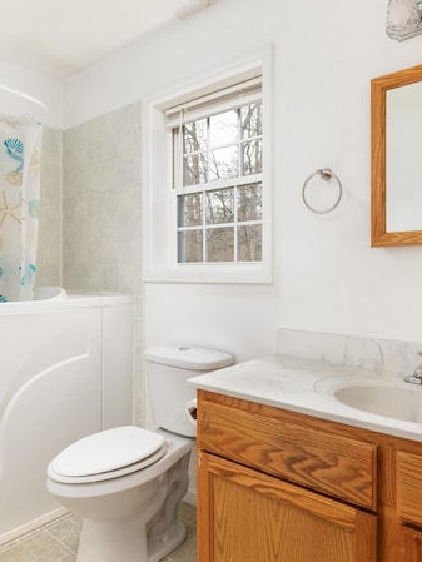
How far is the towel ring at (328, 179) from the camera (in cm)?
153.3
